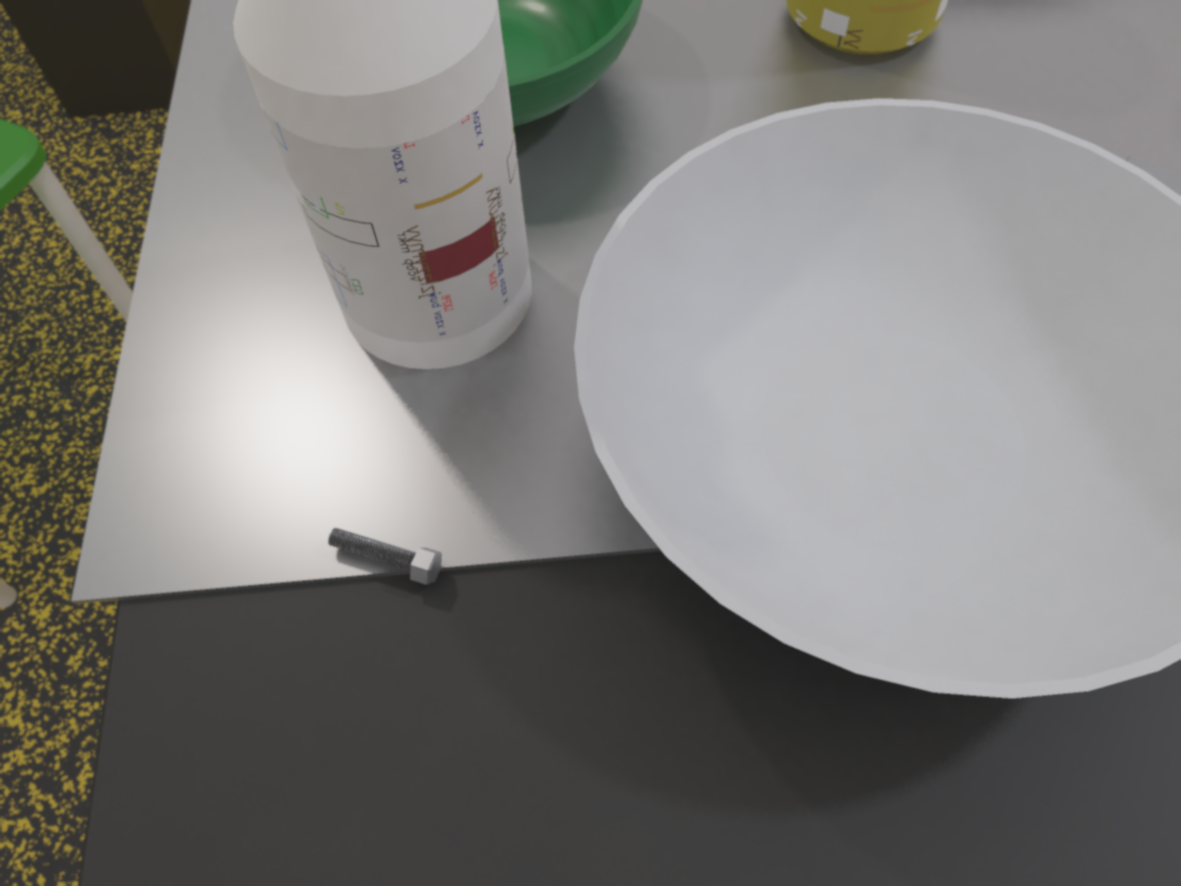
1. Which lies at the greater depth: pixel column 574, row 19 or the bowl near column 904, row 392?
Measured from the camera, the farther of pixel column 574, row 19 and the bowl near column 904, row 392 is pixel column 574, row 19.
2. How far into the scene is the bolt near column 391, row 554, counting from the camera? A rough figure will do.
Seen from the camera, the bolt near column 391, row 554 lies at a depth of 28 cm.
3. Depth reading at pixel column 987, row 287? A rough figure will do.
The range from the camera to pixel column 987, row 287 is 32 cm.
4. Give me the range from the camera to pixel column 431, row 198. A rough figure will do.
Relative to the camera, pixel column 431, row 198 sits at a depth of 26 cm.
